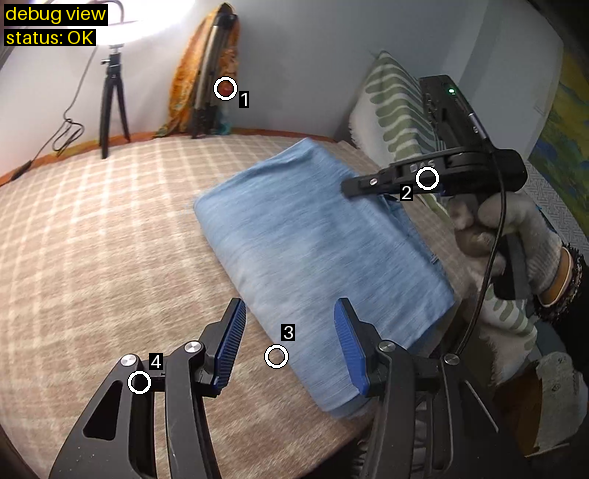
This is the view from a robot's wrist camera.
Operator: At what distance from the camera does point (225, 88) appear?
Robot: 397 mm
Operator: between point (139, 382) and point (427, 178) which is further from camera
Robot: point (427, 178)
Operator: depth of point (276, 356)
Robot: 188 mm
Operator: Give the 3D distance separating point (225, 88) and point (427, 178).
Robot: 456 mm
